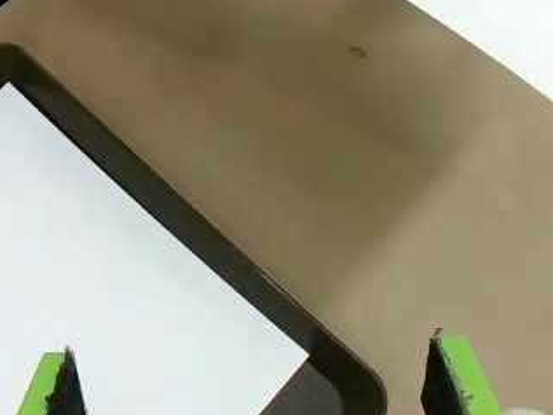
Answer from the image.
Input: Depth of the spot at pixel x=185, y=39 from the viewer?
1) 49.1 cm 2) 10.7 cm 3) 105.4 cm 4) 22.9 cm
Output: 1
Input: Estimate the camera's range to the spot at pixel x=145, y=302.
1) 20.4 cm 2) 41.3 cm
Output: 2
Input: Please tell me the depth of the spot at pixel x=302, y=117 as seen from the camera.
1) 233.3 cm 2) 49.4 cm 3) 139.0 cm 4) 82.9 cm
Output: 2
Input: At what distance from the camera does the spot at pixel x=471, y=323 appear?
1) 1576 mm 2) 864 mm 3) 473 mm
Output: 3
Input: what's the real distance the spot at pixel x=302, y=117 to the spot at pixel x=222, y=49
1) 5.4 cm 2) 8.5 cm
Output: 2
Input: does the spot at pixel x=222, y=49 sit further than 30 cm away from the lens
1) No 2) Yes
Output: 2
